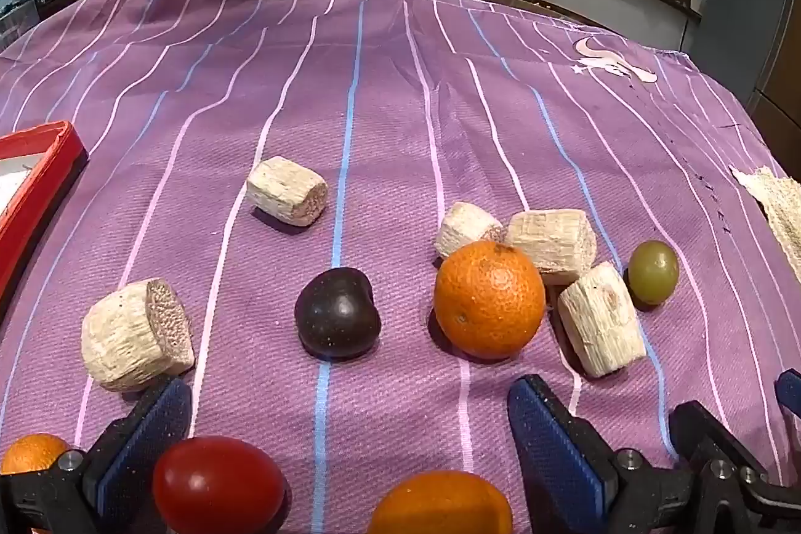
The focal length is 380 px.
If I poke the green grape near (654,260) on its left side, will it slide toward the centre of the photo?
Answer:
no
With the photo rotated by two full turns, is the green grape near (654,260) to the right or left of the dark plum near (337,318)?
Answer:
right
